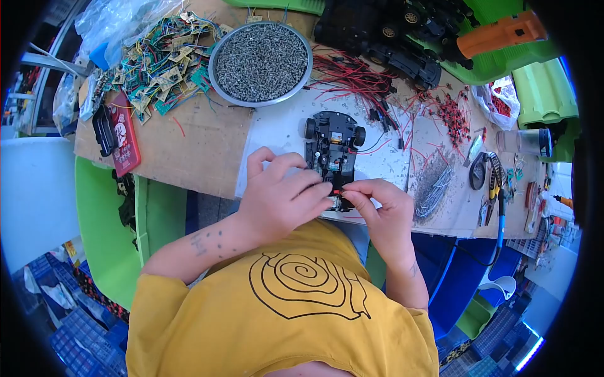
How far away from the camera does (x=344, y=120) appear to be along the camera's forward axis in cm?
26.1

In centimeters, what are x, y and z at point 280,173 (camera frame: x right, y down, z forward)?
(-1.2, -0.8, 20.3)

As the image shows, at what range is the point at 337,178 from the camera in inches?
10.98

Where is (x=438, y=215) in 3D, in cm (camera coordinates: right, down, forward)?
(30.1, 6.9, 30.7)

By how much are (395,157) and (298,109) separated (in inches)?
7.10

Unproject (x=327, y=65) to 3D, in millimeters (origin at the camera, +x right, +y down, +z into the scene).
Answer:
(57, -187, 266)

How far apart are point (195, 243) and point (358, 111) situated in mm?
314

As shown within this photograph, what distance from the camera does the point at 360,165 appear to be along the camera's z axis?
293 millimetres

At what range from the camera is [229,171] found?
0.29 metres

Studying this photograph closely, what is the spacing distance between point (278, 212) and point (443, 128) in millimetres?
360

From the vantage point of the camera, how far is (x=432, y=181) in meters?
0.30

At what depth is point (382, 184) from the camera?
0.21 metres

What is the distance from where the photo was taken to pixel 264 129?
282 mm

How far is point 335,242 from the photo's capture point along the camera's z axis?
349mm

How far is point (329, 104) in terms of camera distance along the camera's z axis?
0.917 ft

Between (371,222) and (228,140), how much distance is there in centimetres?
23.5
